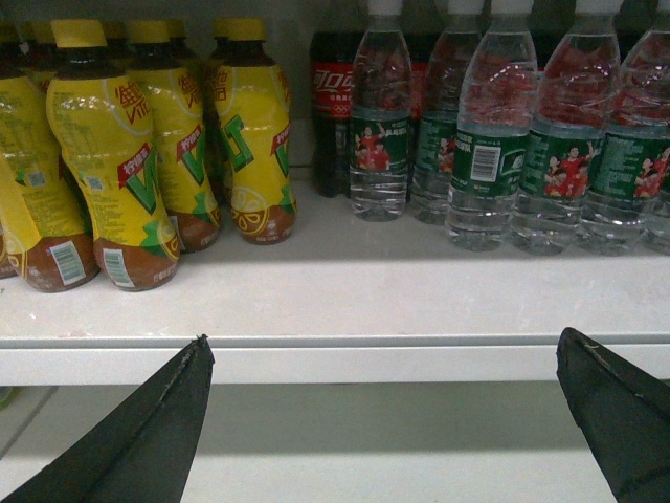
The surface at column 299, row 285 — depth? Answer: 0.37 meters
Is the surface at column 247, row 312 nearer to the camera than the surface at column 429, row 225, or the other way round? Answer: The surface at column 247, row 312
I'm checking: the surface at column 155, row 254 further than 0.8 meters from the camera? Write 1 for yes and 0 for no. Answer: 0
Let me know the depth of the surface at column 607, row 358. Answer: 0.09 meters
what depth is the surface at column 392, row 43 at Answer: 0.40 meters
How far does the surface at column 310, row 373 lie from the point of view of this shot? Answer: 0.32 meters
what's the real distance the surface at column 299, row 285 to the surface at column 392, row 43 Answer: 0.25 meters
